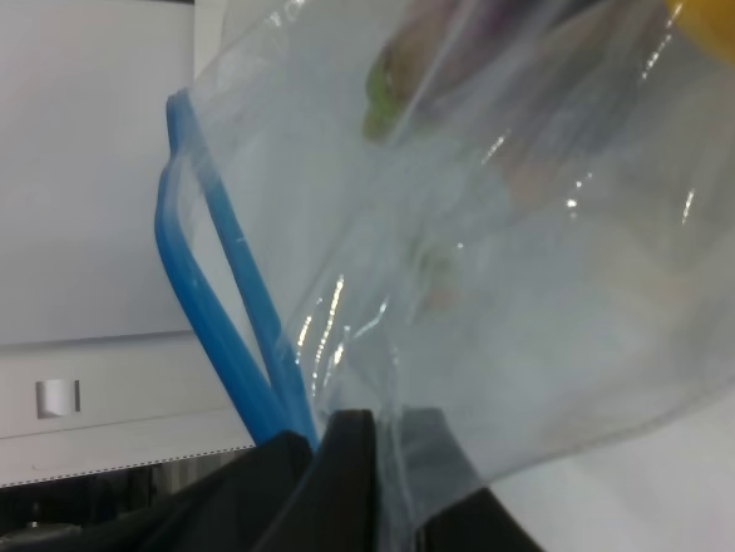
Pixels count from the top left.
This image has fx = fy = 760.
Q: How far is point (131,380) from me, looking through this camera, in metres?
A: About 1.430 meters.
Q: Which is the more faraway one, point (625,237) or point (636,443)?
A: Point (625,237).
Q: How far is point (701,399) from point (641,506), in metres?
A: About 0.148 meters.
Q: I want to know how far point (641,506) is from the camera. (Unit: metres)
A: About 0.107 meters.
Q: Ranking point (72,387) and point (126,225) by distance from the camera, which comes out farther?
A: Point (72,387).
